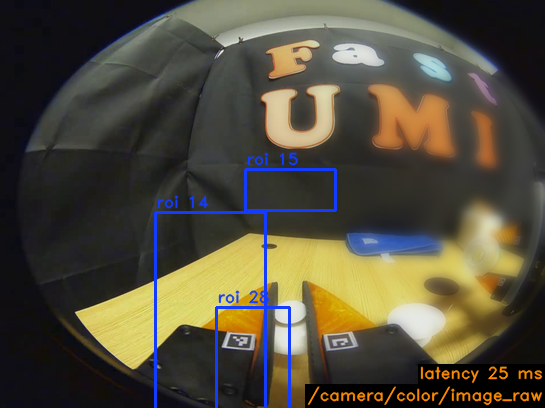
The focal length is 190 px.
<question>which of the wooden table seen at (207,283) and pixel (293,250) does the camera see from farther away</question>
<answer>pixel (293,250)</answer>
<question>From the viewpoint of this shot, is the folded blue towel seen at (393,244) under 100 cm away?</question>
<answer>yes</answer>
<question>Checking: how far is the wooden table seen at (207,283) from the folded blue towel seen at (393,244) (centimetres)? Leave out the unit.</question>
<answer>59.0</answer>
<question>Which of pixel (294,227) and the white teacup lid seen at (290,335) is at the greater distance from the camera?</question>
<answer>pixel (294,227)</answer>
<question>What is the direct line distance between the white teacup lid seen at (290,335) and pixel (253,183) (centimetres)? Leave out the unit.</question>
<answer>69.0</answer>
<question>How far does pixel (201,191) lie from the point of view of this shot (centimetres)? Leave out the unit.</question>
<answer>72.9</answer>
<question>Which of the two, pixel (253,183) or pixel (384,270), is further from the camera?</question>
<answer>pixel (253,183)</answer>
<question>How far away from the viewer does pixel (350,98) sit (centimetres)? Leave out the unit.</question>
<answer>54.4</answer>
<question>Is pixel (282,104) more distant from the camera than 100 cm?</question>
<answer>no</answer>
